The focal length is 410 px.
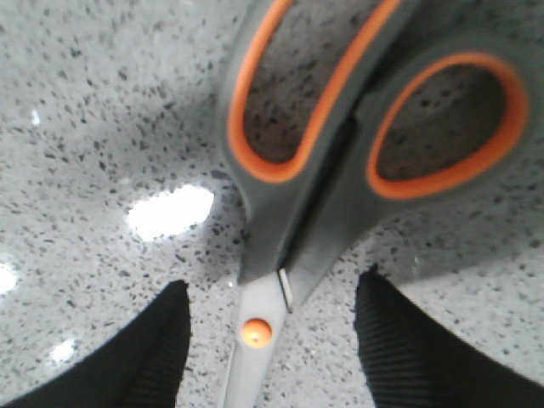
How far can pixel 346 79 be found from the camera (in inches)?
4.13

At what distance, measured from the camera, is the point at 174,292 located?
104 millimetres

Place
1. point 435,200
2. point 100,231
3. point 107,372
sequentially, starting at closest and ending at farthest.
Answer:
point 107,372
point 435,200
point 100,231

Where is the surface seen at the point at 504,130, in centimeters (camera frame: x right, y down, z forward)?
(5.9, -1.7, 10.8)

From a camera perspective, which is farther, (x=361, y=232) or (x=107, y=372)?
(x=361, y=232)

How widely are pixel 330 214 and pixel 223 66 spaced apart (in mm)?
51

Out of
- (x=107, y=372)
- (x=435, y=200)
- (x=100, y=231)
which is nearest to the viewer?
(x=107, y=372)

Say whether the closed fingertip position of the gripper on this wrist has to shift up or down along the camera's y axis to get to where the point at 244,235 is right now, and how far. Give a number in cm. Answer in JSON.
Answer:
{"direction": "up", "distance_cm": 1.9}

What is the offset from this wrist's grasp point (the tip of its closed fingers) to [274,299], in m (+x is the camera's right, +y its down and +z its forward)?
(-0.001, 0.002, 0.017)

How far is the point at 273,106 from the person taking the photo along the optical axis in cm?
12.0

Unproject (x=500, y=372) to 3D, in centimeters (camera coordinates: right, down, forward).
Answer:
(3.7, 2.9, 6.8)

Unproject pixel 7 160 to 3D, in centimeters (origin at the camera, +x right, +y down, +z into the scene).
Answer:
(-8.6, -1.1, 13.4)

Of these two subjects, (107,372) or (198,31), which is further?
(198,31)

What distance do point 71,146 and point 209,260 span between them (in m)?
0.06

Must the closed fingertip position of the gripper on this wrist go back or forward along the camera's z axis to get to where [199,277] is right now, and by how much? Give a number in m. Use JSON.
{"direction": "forward", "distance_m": 0.025}

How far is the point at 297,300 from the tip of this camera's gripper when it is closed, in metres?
0.02

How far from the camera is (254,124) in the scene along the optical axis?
12.2cm

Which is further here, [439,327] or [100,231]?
[100,231]

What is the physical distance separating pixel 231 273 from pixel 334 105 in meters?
0.07

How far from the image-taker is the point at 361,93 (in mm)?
107

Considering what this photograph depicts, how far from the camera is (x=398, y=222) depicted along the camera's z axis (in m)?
0.13

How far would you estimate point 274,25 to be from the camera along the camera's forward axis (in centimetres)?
10.6

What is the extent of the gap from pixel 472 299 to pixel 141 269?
0.11 meters

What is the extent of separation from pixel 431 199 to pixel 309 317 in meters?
0.06

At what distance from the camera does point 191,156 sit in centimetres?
12.8

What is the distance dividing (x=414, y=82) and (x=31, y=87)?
110 millimetres

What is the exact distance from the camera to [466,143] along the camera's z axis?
0.12 meters
